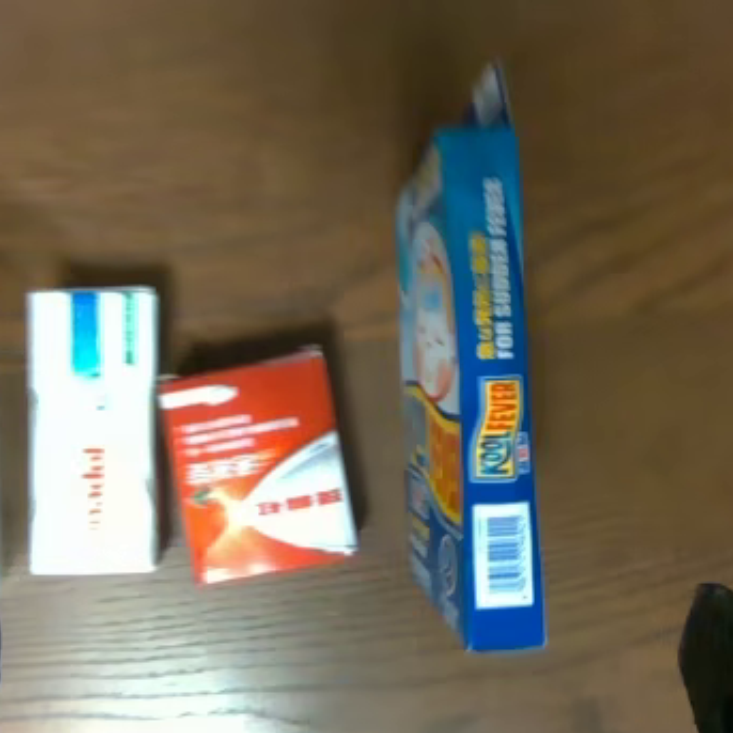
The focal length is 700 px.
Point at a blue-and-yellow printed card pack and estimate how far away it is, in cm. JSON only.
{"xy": [464, 351], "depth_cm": 22.3}
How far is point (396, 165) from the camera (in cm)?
32.6
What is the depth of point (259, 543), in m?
0.291
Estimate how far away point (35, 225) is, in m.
0.319
